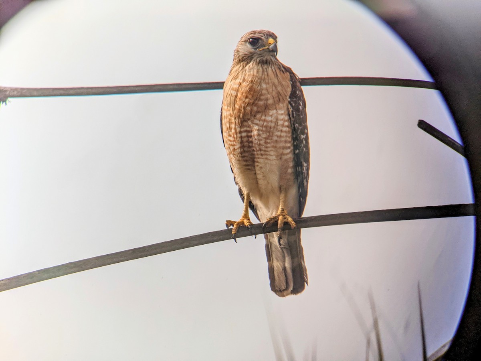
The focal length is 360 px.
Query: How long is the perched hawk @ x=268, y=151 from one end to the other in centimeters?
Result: 40.0cm.
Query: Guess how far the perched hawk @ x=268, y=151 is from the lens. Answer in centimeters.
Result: 53.3cm.
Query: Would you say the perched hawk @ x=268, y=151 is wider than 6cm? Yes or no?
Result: Yes.
